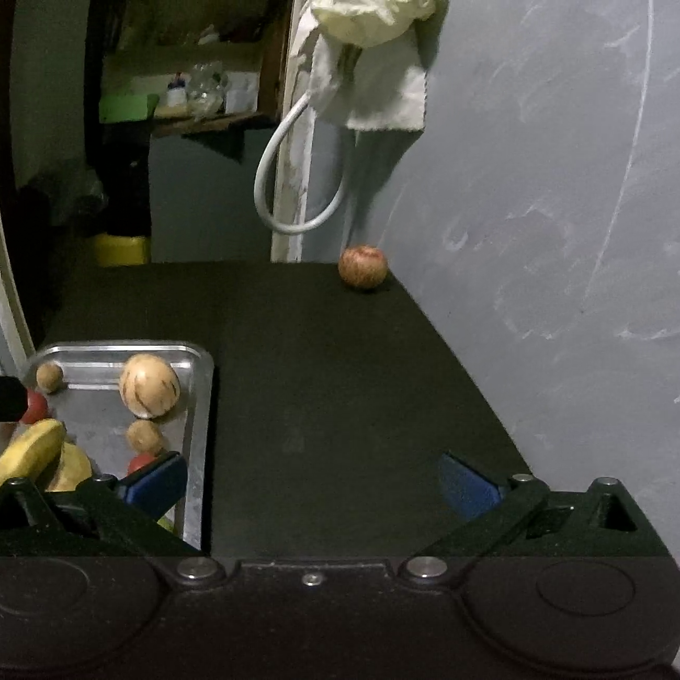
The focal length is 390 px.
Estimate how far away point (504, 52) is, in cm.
27.5
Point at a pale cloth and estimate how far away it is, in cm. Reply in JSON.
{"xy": [371, 78], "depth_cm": 46.8}
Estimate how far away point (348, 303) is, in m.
0.516
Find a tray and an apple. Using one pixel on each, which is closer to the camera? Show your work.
Tray: pixel (199, 418), depth ≈ 31.0 cm
Apple: pixel (363, 267), depth ≈ 51.4 cm
Comparison: 31.0 < 51.4
Closer to the camera: tray
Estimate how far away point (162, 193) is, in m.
1.052
